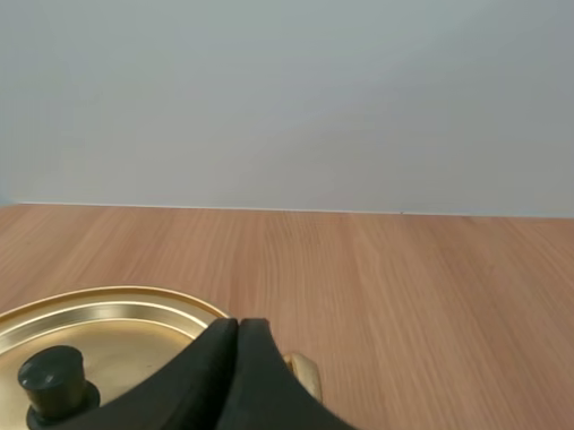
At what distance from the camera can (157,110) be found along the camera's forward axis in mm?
456

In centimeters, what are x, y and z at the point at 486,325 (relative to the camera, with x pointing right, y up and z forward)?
(15.6, -8.7, 34.1)

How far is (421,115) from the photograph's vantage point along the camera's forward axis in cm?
45.2

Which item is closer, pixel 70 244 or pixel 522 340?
pixel 522 340

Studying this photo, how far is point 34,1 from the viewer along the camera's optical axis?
0.41m

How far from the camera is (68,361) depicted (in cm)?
19.2

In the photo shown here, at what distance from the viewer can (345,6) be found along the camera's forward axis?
40.3 centimetres

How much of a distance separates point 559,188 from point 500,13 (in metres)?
0.21

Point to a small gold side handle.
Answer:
(306, 372)

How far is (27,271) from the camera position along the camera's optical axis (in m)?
0.40

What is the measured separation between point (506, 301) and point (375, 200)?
0.18 meters

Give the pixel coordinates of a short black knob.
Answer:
(56, 380)

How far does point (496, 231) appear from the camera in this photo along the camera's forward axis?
47.3 centimetres

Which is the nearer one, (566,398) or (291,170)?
(566,398)

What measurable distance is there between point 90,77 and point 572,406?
488 millimetres

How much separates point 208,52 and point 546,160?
1.215 feet

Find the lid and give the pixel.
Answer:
(135, 334)

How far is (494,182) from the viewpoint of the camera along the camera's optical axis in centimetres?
48.5

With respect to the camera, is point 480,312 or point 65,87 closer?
point 480,312

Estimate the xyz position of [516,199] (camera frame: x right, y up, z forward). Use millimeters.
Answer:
(260, 17, 494)
